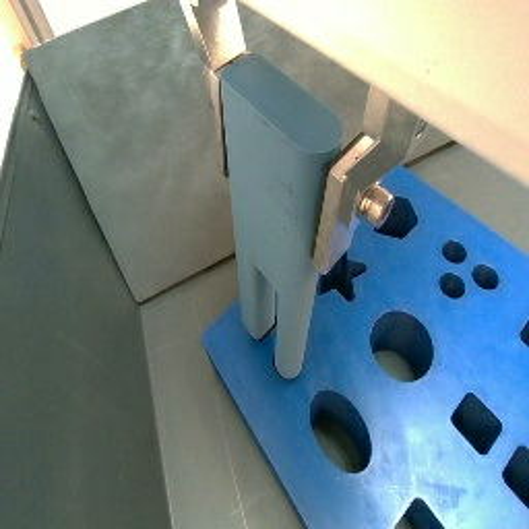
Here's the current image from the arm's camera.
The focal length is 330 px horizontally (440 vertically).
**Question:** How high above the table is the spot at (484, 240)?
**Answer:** 5.1 centimetres

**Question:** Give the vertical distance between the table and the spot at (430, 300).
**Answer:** 5.1 centimetres

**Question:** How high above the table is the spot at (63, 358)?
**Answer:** 8.9 centimetres

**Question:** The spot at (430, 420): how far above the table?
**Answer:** 5.2 centimetres

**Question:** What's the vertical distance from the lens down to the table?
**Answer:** 27.4 centimetres

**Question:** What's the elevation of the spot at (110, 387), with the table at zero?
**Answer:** 4.7 centimetres

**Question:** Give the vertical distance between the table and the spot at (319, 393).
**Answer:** 4.7 centimetres

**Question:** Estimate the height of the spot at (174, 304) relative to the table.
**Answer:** 0.0 centimetres

